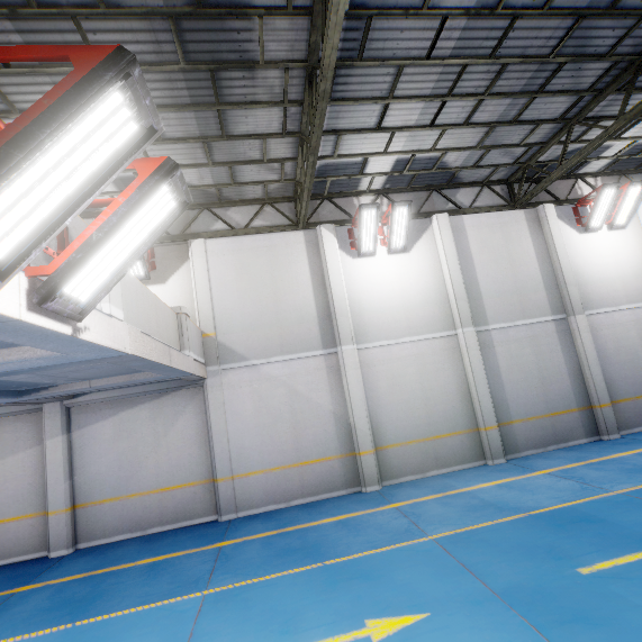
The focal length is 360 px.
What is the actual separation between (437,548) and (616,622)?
2629 mm

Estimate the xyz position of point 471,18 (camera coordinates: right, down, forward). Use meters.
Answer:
(2.78, -5.57, 6.84)

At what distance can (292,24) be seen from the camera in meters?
6.40

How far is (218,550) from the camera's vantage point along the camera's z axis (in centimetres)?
747

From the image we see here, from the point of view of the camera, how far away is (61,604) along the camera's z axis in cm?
622

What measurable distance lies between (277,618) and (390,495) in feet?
16.7

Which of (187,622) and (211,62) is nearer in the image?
(187,622)

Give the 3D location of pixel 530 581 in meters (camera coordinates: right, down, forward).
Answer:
(2.79, 3.49, 4.68)

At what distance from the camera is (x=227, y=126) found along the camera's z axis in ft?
27.5

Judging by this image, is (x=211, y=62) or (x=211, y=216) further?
(x=211, y=216)

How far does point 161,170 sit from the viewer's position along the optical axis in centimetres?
311

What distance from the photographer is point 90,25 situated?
5.89 m

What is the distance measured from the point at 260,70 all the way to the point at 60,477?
1063cm

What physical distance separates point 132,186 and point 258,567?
6549 mm

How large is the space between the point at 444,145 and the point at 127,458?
12.4 metres

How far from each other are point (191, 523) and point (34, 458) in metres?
4.45

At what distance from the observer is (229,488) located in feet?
31.4

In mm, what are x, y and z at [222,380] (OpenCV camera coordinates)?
(-2810, 1712, 10170)

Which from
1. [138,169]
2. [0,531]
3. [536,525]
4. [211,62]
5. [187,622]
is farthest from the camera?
[0,531]

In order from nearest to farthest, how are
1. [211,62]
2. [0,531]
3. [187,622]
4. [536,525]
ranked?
[187,622] → [536,525] → [211,62] → [0,531]

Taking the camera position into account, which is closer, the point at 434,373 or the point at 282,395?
the point at 282,395

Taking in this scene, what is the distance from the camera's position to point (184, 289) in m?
10.8

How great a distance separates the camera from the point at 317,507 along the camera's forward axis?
920cm
